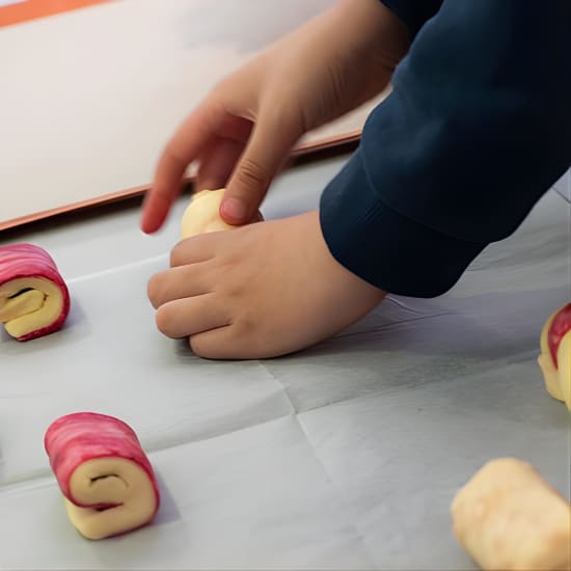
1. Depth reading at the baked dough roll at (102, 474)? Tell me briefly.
About 21 inches.
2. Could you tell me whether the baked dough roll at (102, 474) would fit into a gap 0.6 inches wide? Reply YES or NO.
NO.
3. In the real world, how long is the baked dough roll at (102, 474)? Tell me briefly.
About 2 inches, I think.
